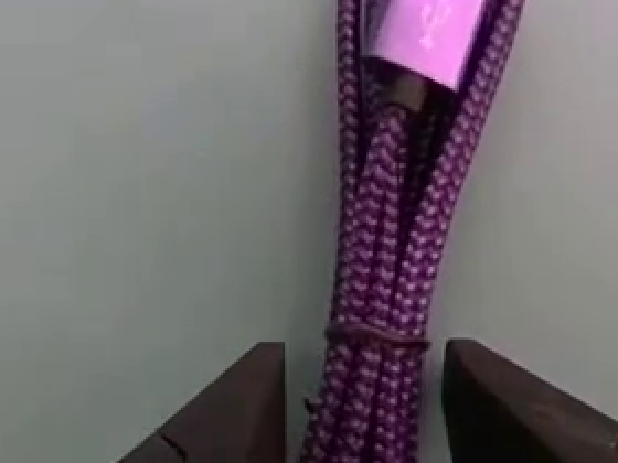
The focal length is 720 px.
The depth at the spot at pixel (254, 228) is 12 centimetres.
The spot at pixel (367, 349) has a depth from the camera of 10 centimetres.
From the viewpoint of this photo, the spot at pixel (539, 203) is 12 centimetres away.
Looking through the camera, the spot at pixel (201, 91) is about 12 centimetres away.
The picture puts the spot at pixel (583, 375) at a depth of 11 centimetres.
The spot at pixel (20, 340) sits 12 centimetres from the camera.
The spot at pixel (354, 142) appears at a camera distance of 11 centimetres.
